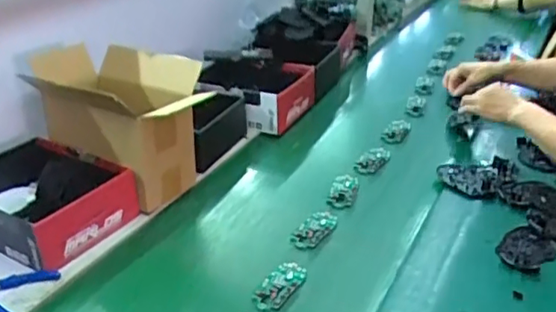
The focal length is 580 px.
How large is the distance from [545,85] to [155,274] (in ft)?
2.974

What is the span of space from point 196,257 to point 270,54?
1.402 ft

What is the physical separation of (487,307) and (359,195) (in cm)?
28.8

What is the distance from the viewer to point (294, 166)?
103.3 centimetres

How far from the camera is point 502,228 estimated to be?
886 millimetres

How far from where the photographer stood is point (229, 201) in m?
0.935

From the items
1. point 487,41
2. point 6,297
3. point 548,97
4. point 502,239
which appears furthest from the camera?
point 487,41

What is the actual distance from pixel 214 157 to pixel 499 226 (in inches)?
20.46

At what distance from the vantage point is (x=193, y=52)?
1585 mm

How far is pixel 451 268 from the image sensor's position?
0.830 meters

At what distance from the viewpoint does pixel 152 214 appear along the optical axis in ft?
2.940

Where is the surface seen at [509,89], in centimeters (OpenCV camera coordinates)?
(46.1, -13.3, 114.8)

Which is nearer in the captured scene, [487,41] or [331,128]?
[331,128]

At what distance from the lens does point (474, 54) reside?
155.8cm

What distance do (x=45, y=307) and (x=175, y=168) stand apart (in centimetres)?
27.2

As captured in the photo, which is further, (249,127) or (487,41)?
(487,41)

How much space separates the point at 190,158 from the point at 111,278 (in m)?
0.219

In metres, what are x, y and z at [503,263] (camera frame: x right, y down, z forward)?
(0.326, 0.155, 0.835)

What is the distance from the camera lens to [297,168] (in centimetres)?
103.3

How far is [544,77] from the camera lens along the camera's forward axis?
1217 millimetres

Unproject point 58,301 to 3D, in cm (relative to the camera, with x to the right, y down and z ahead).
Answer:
(-28.1, 18.7, 73.8)

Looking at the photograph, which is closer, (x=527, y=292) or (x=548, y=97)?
(x=527, y=292)

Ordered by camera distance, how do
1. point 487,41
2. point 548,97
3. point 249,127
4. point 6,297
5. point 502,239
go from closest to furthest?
1. point 6,297
2. point 502,239
3. point 249,127
4. point 548,97
5. point 487,41
